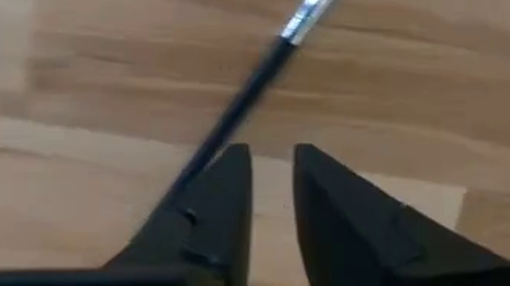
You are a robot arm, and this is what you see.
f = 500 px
Query: How far ahead, along the approach direction, is the dark-handled brush @ (276, 55) from the gripper fingers? Measure in m. Tell me briefly.
Result: About 0.053 meters along the axis.
Query: If the jaws kept going straight ahead, would they pass within 0.02 meters of the dark-handled brush @ (276, 55)? (yes/no)
Result: yes
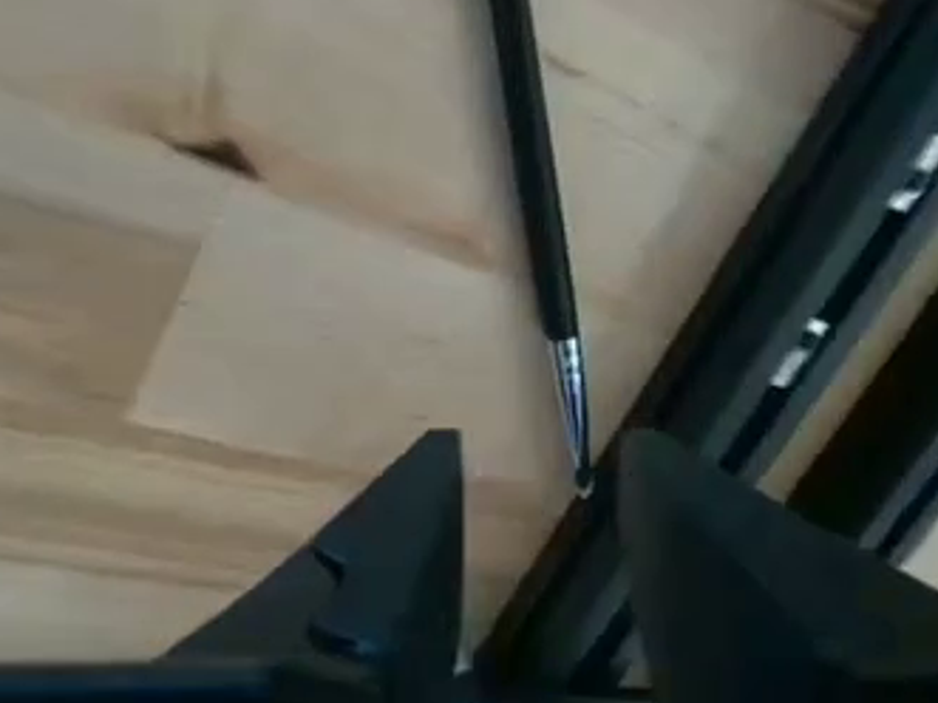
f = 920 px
Query: How far ahead, along the approach direction, is the black frame rail @ (877, 225) from the gripper fingers? Measure in m. Tell me briefly.
Result: About 0.057 meters along the axis.
Query: If the jaws kept going straight ahead, would they pass within 0.04 meters of the black frame rail @ (877, 225)? (yes/no)
Result: no
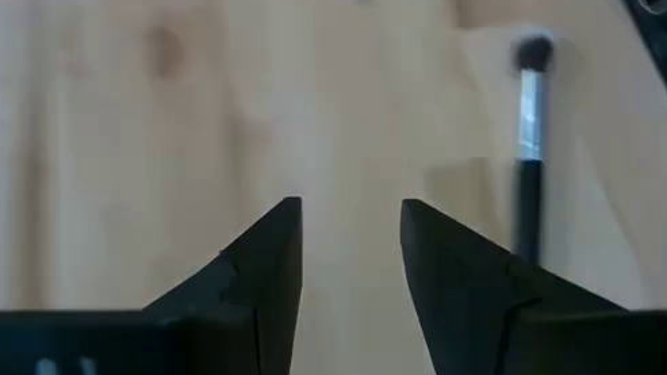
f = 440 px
Query: How far ahead, along the approach direction, is the thick-headed brush @ (529, 155) from the gripper fingers? Measure in m. Tell me briefly.
Result: About 0.102 meters along the axis.
Query: If the jaws kept going straight ahead, would they pass within 0.05 meters of the thick-headed brush @ (529, 155)? (yes/no)
Result: no
